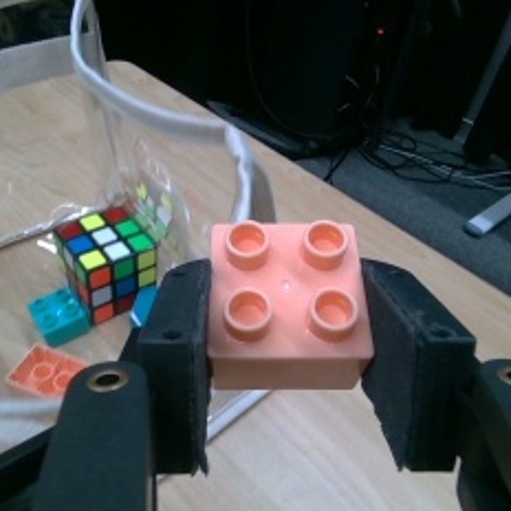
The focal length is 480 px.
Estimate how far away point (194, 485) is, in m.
0.284
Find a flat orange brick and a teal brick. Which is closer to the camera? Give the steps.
Flat orange brick: at (45, 368), depth ≈ 30.4 cm
Teal brick: at (58, 318), depth ≈ 33.5 cm
Compare the depths: 30.4 < 33.5
Closer: flat orange brick
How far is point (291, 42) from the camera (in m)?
1.717
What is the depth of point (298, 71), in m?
1.765
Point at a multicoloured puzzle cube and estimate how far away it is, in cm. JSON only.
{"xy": [109, 258], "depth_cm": 33.1}
